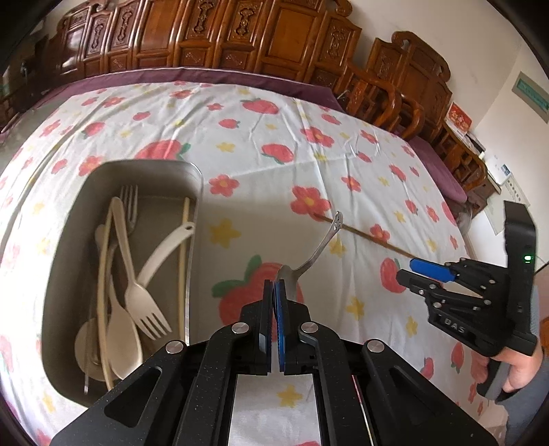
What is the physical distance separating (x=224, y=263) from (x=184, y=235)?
4.6 cm

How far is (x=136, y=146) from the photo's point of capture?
0.244 metres

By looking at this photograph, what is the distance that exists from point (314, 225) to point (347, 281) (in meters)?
0.075

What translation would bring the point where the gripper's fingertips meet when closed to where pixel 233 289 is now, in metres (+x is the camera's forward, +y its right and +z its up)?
(0.052, -0.036, -0.016)

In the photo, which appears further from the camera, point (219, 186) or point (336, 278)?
point (219, 186)

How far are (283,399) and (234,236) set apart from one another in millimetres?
162

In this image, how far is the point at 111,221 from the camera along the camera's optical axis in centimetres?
16.8

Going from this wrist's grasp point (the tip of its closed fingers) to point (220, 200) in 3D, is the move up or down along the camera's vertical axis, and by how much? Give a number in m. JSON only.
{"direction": "up", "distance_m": 0.071}

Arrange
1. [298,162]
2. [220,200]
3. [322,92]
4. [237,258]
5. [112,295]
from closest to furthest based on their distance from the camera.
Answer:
[112,295] → [237,258] → [220,200] → [298,162] → [322,92]

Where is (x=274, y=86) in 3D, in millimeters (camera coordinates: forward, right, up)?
(760, 1, 640)

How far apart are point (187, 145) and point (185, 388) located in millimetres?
294

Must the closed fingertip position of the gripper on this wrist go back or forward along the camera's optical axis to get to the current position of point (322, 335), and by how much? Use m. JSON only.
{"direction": "back", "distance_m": 0.058}

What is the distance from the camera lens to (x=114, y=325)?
0.376 feet

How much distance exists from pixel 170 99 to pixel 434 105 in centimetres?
155.2

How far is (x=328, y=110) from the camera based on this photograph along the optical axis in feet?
1.539

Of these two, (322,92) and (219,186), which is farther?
(322,92)

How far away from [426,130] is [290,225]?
59.20 inches

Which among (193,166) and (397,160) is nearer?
(193,166)

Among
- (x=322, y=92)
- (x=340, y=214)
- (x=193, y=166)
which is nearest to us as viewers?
(x=193, y=166)

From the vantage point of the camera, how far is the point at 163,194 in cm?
20.4

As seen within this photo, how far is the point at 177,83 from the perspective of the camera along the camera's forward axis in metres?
0.379

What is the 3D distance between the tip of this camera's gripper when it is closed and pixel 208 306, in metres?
0.073

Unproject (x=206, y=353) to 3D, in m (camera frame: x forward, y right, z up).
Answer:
(0.061, -0.023, -0.041)

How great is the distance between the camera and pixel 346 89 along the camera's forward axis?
82.8cm

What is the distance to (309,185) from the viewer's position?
0.924 feet

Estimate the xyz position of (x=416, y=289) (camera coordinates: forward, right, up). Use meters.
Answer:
(0.173, 0.144, -0.057)

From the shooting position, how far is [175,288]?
0.167 m
